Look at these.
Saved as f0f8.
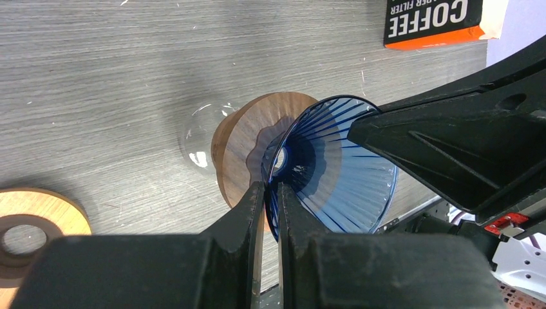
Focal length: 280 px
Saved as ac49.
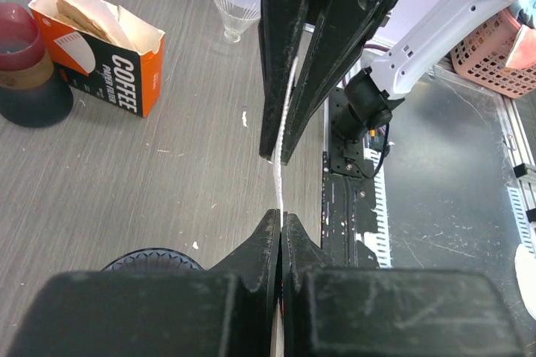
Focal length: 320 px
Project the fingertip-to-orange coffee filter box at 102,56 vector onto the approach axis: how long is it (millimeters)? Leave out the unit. 299
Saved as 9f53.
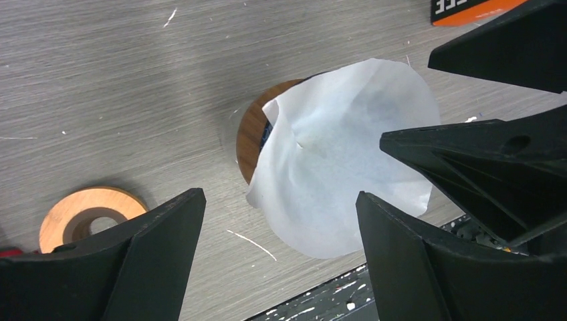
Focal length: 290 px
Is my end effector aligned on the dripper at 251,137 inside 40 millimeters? yes
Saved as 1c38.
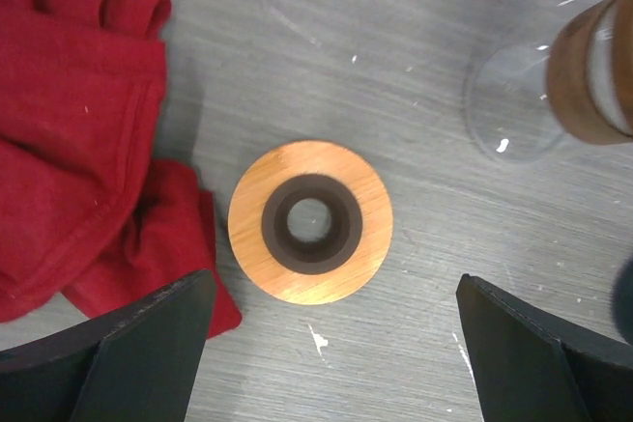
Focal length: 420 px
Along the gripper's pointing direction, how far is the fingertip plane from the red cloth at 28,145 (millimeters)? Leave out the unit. 85
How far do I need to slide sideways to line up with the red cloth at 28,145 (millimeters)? left 154
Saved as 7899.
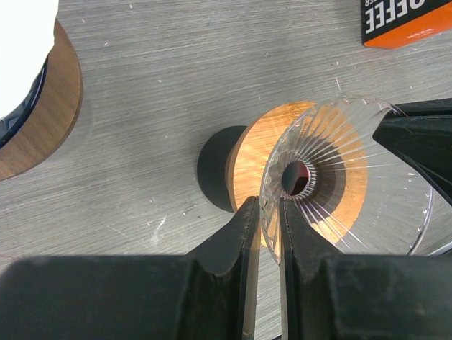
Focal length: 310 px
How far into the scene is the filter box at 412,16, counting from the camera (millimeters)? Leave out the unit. 320
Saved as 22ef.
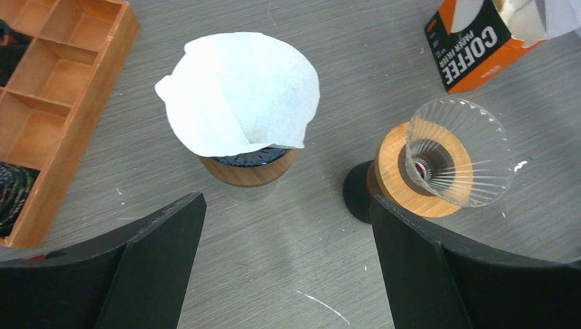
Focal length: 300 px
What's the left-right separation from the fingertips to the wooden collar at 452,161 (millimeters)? right 166
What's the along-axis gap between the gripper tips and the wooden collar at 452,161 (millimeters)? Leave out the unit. 112
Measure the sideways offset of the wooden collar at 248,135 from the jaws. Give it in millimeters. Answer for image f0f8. left 13
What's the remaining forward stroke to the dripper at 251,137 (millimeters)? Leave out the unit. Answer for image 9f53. 60
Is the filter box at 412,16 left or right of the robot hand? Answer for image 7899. right
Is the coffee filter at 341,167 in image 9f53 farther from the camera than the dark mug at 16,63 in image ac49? no
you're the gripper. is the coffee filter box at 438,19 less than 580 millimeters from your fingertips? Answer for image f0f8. yes
